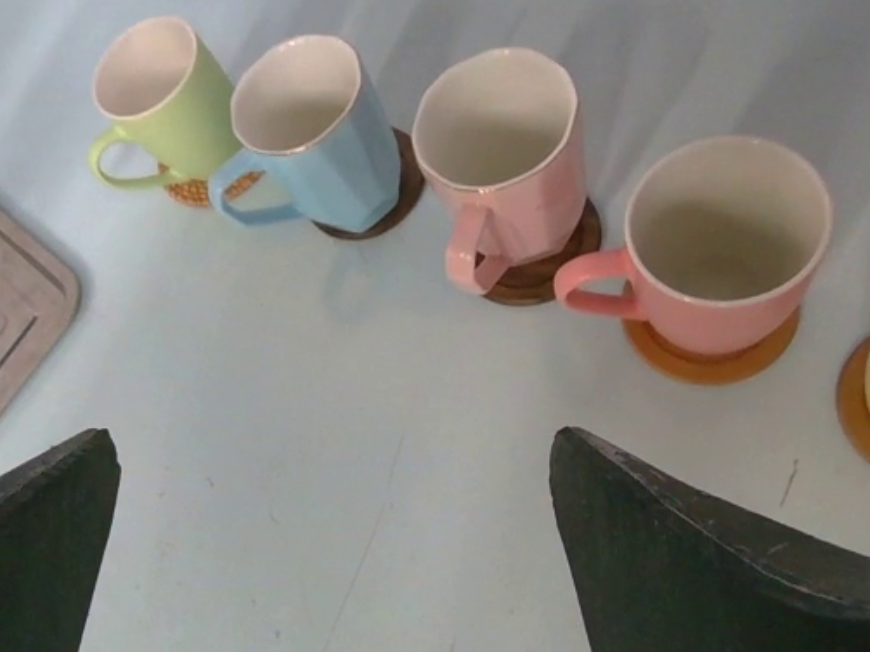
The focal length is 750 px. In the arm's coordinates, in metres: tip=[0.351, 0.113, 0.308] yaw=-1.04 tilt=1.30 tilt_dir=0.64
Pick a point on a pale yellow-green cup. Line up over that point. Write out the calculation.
Pale yellow-green cup: at (163, 87)
Spot straight below the gripper: (531, 580)
Offset right in the picture ~ -0.209 m
Offset up in the picture ~ 0.334 m
Picture right, in the arm's axes = (cos(yaw), sin(yaw)) = (cos(-1.04), sin(-1.04)) = (0.506, -0.862)
Picture up, in the arm's axes = (-sin(yaw), cos(yaw)) = (0.862, 0.506)
Move = offset right * picture right + offset up * picture up = -0.209 * (0.506, -0.862) + 0.334 * (0.862, 0.506) = (0.182, 0.349) m
New position = tip + move = (0.351, 0.113) + (0.182, 0.349) = (0.533, 0.462) m
Distance to move = sqrt(0.182**2 + 0.349**2) = 0.394 m
Lined up already (within 0.02 m)? 0.394 >= 0.02, so no
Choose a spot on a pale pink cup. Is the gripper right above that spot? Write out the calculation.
Pale pink cup: at (494, 130)
Spot straight below the gripper: (531, 580)
Offset right in the picture ~ 0.015 m, ignoring height (the point only appears left of the landing spot because of the viewpoint)
Offset up in the picture ~ 0.231 m
Picture right, in the arm's axes = (cos(yaw), sin(yaw)) = (cos(-1.04), sin(-1.04)) = (0.506, -0.862)
Picture up, in the arm's axes = (-sin(yaw), cos(yaw)) = (0.862, 0.506)
Move = offset right * picture right + offset up * picture up = 0.015 * (0.506, -0.862) + 0.231 * (0.862, 0.506) = (0.207, 0.104) m
New position = tip + move = (0.351, 0.113) + (0.207, 0.104) = (0.558, 0.217) m
Distance to move = sqrt(0.207**2 + 0.104**2) = 0.232 m
Lined up (within 0.02 m)? 0.232 >= 0.02, so no
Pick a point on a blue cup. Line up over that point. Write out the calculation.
Blue cup: at (285, 99)
Spot straight below the gripper: (531, 580)
Offset right in the picture ~ -0.106 m
Offset up in the picture ~ 0.276 m
Picture right, in the arm's axes = (cos(yaw), sin(yaw)) = (cos(-1.04), sin(-1.04)) = (0.506, -0.862)
Picture up, in the arm's axes = (-sin(yaw), cos(yaw)) = (0.862, 0.506)
Move = offset right * picture right + offset up * picture up = -0.106 * (0.506, -0.862) + 0.276 * (0.862, 0.506) = (0.184, 0.231) m
New position = tip + move = (0.351, 0.113) + (0.184, 0.231) = (0.535, 0.344) m
Distance to move = sqrt(0.184**2 + 0.231**2) = 0.295 m
Lined up already (within 0.02 m)? 0.295 >= 0.02, so no
